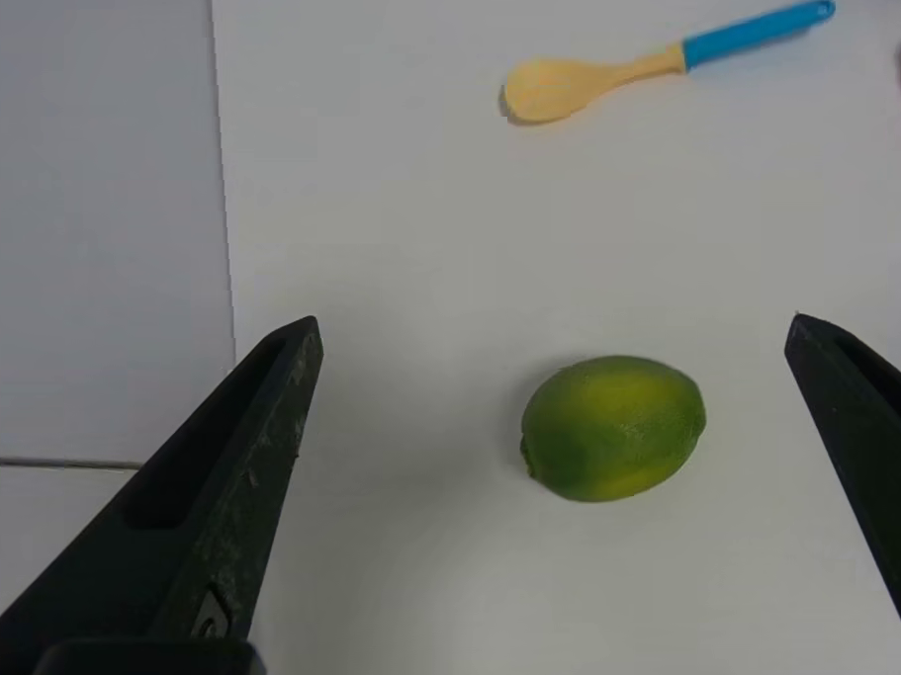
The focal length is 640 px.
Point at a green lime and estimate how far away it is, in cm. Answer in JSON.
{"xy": [611, 427], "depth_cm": 27.0}
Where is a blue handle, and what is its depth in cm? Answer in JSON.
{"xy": [756, 33], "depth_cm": 33.4}
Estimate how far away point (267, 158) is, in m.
0.440
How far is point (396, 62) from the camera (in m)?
0.423
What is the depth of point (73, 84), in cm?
52.4
